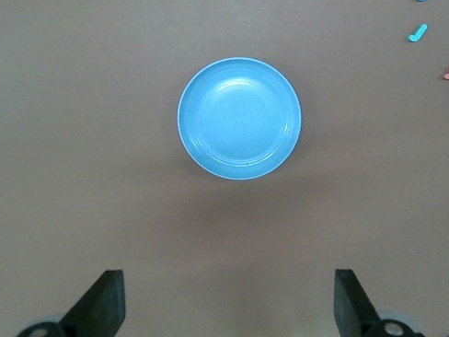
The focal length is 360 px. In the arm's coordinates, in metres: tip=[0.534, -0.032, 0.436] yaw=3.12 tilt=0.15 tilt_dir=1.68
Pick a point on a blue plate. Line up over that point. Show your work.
Blue plate: at (238, 117)
Where the gripper would land: (241, 119)
Offset right in the picture ≈ -0.005 m
Offset up in the picture ≈ 0.003 m
Picture right, in the arm's axes = (cos(yaw), sin(yaw)) = (cos(3.12), sin(3.12)) = (-1.000, 0.022)
Picture up, in the arm's axes = (-sin(yaw), cos(yaw)) = (-0.022, -1.000)
Move = offset right · picture right + offset up · picture up = -0.005 · (-1.000, 0.022) + 0.003 · (-0.022, -1.000) = (0.005, -0.003) m
Target = tip + move = (0.534, -0.032) + (0.005, -0.003) = (0.539, -0.035) m
Distance to move = √(0.005² + (-0.003)²) = 0.006 m
Lined up before moving (within 0.02 m)? 0.006 < 0.02, so yes
